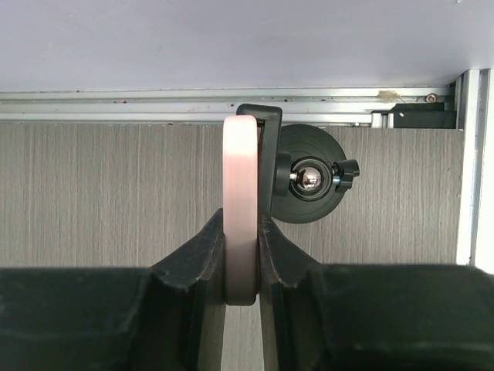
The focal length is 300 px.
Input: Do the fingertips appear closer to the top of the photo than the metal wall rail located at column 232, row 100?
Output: no
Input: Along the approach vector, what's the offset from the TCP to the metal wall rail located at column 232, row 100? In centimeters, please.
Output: 26.0 centimeters
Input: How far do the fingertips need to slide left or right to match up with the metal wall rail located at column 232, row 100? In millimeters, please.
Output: 19 millimeters to the left
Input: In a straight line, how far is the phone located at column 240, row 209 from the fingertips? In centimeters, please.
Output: 3.7 centimeters
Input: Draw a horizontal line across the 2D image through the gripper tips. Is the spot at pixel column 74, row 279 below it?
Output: yes
